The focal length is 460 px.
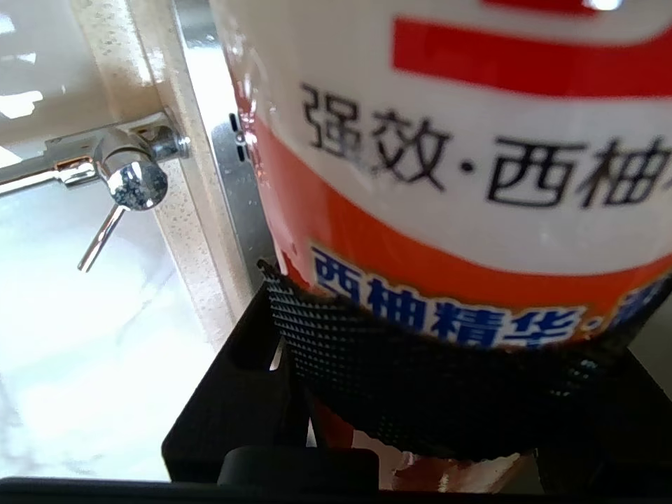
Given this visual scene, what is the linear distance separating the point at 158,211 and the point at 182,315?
0.174 meters

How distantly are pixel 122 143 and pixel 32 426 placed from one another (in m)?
0.452

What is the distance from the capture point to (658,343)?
318 mm

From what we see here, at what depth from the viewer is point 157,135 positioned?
0.434 m

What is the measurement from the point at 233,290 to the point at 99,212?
183 millimetres

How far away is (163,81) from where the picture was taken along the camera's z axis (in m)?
0.423

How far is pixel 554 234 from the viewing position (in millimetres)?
51

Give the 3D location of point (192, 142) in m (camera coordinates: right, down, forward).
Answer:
(-0.128, -0.099, 0.425)

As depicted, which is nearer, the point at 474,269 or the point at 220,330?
the point at 474,269

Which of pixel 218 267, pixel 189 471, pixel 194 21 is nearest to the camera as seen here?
pixel 189 471

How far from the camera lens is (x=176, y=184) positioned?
1.776 feet

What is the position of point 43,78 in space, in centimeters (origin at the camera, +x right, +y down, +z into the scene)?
(-25.2, -15.0, 41.6)

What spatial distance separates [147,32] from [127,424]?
0.562 metres

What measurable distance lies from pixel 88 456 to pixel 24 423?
12.6 cm

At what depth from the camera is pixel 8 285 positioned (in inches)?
20.30

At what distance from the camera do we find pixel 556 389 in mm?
71

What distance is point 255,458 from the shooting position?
2.76 inches

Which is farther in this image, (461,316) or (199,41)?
(199,41)

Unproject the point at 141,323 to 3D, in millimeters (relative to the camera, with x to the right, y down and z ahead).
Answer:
(-259, 95, 631)

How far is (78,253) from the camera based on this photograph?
0.536 m

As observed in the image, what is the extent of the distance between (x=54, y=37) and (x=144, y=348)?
1.327ft

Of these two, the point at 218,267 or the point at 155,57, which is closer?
the point at 155,57

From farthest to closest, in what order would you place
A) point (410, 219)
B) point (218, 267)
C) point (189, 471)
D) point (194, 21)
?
point (218, 267) → point (194, 21) → point (189, 471) → point (410, 219)
